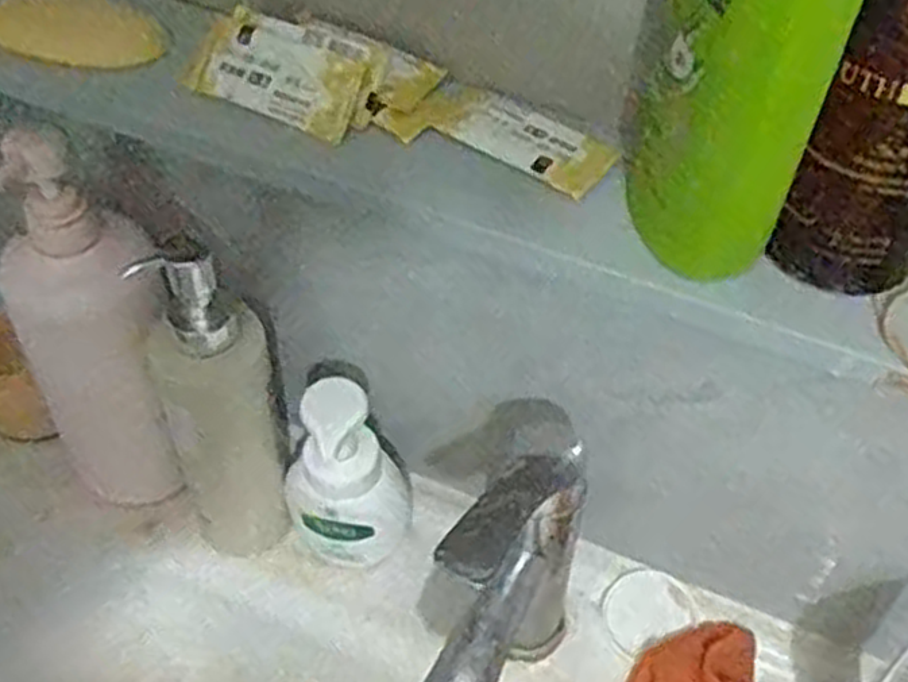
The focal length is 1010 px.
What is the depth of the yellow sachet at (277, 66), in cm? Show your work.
Edges: (203, 41), (358, 102)
Actual size ≈ 6.8 cm
Size in the image = √((358 − 203)² + (102 − 41)²) = 167 px
Depth = focal length × actual size ÷ size in the image = 1010 × 6.8 ÷ 167 = 41.1 cm
